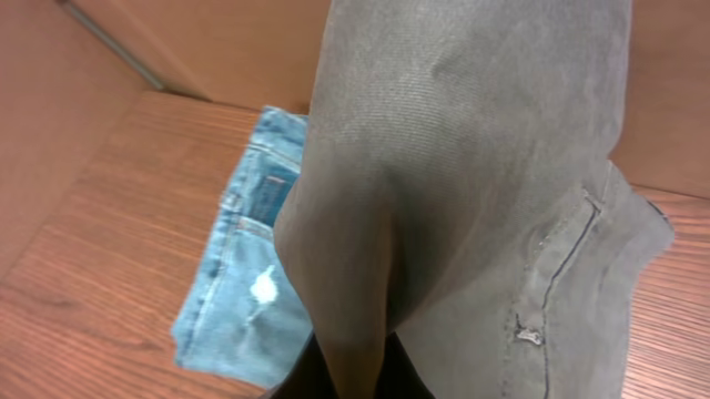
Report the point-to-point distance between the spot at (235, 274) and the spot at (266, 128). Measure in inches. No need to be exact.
It comes to 5 in.
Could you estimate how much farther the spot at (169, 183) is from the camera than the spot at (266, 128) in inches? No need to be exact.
Looks like 4 in.
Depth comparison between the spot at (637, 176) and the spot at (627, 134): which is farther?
The spot at (637, 176) is farther.
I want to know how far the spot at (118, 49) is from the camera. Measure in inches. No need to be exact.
16 in from the camera.
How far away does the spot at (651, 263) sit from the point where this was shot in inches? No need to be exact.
The depth is 10 in.
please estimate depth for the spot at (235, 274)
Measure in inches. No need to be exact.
About 10 in.
